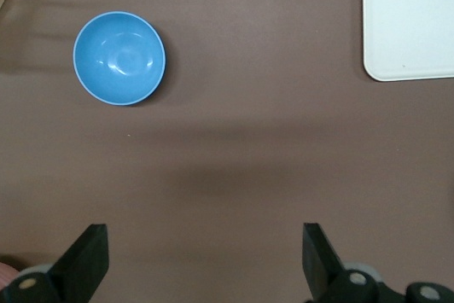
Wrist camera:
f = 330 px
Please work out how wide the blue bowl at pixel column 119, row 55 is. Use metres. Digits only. 0.132
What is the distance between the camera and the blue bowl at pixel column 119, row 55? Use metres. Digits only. 0.513
